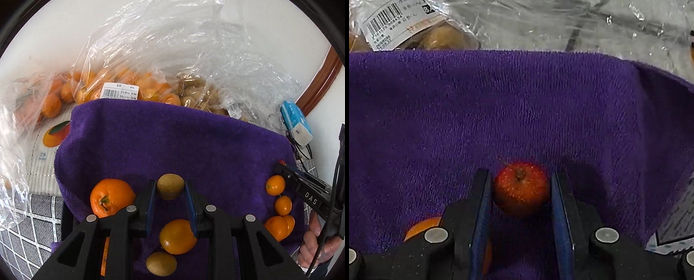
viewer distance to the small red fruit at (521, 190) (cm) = 12
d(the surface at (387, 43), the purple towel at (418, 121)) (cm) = 5
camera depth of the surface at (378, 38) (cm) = 16
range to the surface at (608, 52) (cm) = 16
